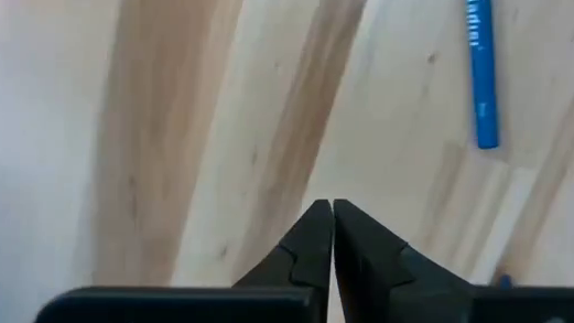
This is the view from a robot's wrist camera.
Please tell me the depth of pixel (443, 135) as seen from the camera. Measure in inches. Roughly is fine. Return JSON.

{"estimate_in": 5}

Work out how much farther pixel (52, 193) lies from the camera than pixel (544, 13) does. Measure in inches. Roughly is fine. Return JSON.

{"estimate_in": 1}

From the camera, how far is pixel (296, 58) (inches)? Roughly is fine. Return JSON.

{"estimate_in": 5}

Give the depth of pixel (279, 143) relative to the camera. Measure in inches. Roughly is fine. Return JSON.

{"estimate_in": 6}

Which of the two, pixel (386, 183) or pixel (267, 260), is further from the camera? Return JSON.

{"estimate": "pixel (386, 183)"}

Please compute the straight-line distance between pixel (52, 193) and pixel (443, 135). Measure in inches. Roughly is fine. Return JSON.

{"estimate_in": 6}

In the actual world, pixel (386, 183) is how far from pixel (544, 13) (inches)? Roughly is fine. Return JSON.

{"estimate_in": 3}

